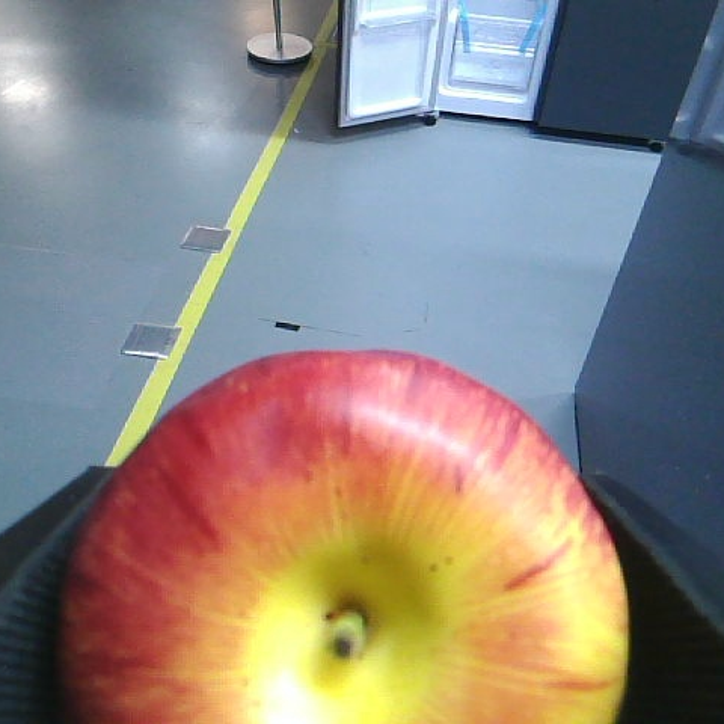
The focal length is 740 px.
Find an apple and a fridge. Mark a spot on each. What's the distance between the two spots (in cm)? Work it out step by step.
Apple: at (346, 536), depth ≈ 8.7 cm
Fridge: at (426, 59), depth ≈ 254.6 cm
Offset in the image plane ≈ 101.2 cm
Depth offset = 254.6 - 8.7 = 245.9 cm
Distance = √(offset in the image plane² + depth offset²) = √(101.2² + 245.9²) = 265.9 cm
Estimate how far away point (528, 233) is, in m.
2.230
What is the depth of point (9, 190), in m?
2.291
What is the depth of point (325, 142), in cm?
258.8
